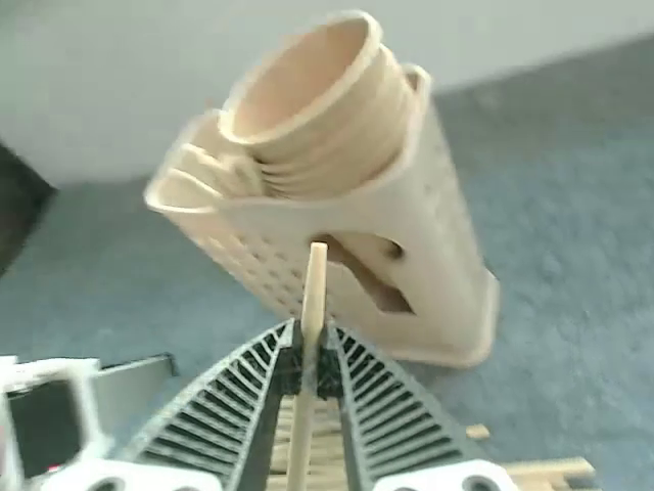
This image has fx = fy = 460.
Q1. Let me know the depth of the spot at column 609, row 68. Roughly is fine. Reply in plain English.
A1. 380 mm from the camera.

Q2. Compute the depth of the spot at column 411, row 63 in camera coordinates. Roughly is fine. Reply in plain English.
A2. About 445 mm from the camera.

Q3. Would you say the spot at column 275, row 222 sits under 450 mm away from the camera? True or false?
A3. true

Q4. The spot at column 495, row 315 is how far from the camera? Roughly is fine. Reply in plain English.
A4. 290 mm from the camera.

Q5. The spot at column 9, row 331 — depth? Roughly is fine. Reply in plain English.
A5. Depth: 542 mm.

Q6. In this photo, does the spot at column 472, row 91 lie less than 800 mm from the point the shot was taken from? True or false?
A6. true

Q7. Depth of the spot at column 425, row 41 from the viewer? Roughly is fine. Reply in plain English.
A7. Around 425 mm.

